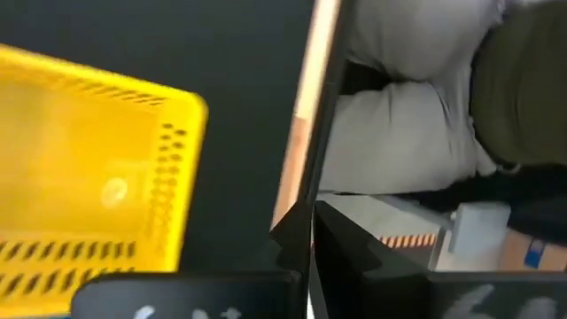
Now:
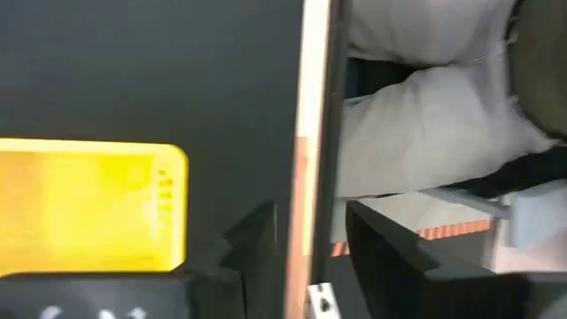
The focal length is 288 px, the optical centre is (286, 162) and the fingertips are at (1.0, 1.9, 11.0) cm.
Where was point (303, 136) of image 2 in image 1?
[300, 117]
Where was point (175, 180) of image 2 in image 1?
[189, 130]
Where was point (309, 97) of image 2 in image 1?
[310, 82]
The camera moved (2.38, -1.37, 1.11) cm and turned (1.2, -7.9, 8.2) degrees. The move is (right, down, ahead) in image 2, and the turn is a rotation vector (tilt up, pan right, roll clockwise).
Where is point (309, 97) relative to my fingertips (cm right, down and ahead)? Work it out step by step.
Match in image 1: (310, 82)
Lens distortion: small
Corrected for the turn = (310, 82) rotated by (-1.2, 7.9, -8.2) degrees = (339, 82)
Parallax in x = 339 - 309 = 30 px
Pixels from centre = 339 - 286 = 53 px
Depth = (focal length · move right - pixels from centre · move ahead) / parallax = (288 · 2.38 - 53 · 1.11) / 30 = (685.44 - 58.83) / 30 = 626.61 / 30 = 20.9 cm
Right of the camera = (x - centre x) · depth / focal length = (309 - 286) · 20.9 / 288 = 1.7 cm
Down from the camera = (y - centre y) · depth / focal length = (97 - 162) · 20.9 / 288 = -4.7 cm
Offset = (right, down, depth) - fingertips = (1.7, -4.7, 20.9) - (1.0, 1.9, 11.0) = (0.7, -6.6, 9.9) cm
If I closed now, would that point be between the fingertips? no
